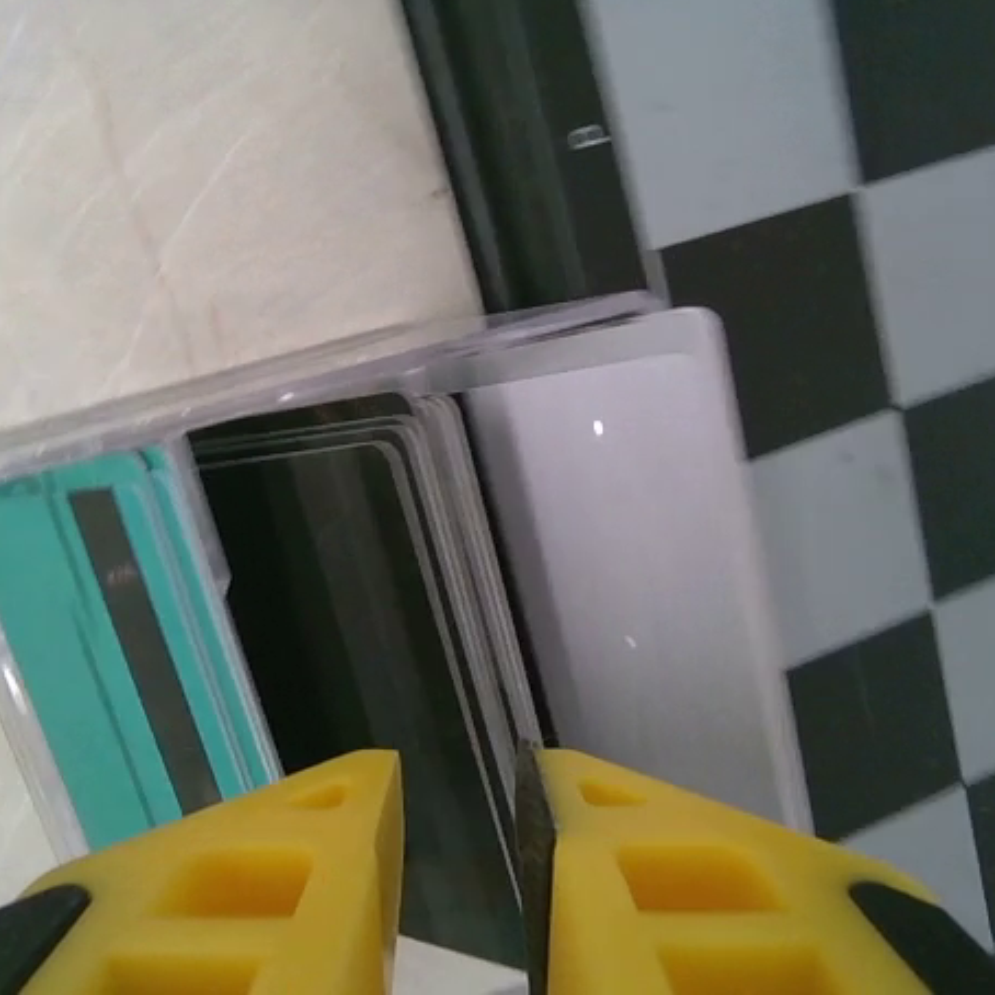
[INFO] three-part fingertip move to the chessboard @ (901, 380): Right 0.08 meters, up 0.02 meters and forward 0.08 meters
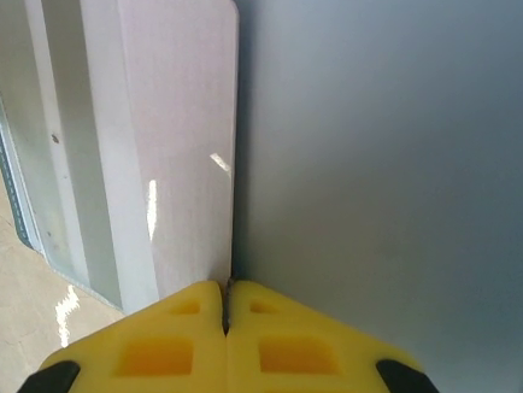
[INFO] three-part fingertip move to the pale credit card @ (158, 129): Left 0.01 meters, up 0.03 meters and forward 0.01 meters
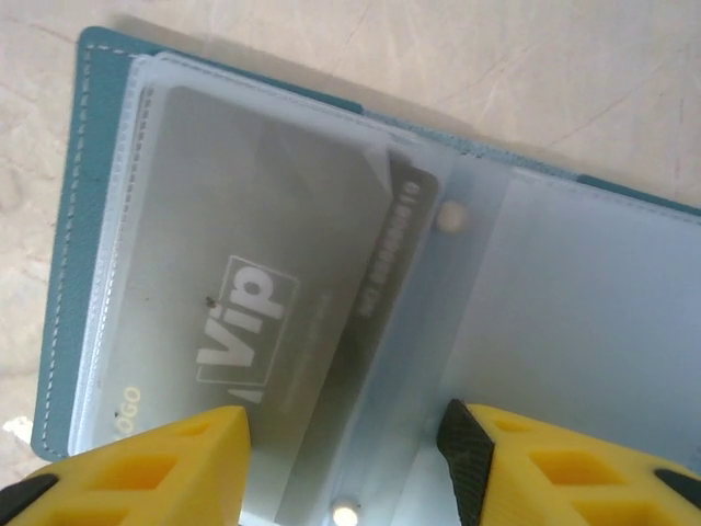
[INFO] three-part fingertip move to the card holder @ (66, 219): Left 0.06 meters, up 0.04 meters and forward 0.02 meters
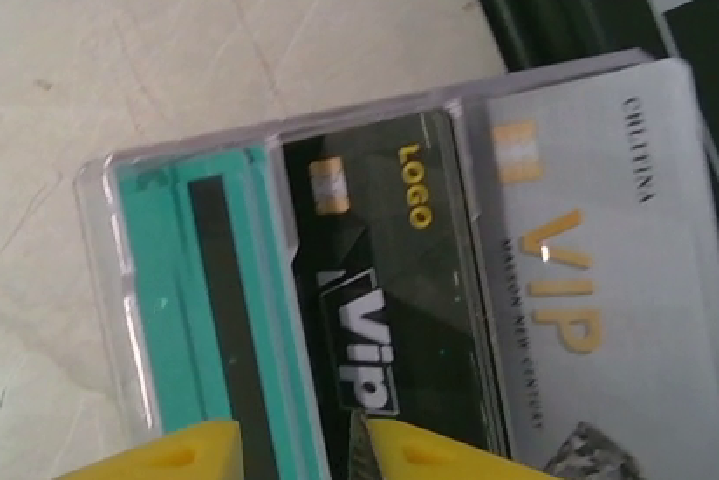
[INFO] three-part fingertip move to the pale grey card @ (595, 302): Right 0.05 meters, up 0.00 meters and forward 0.04 meters
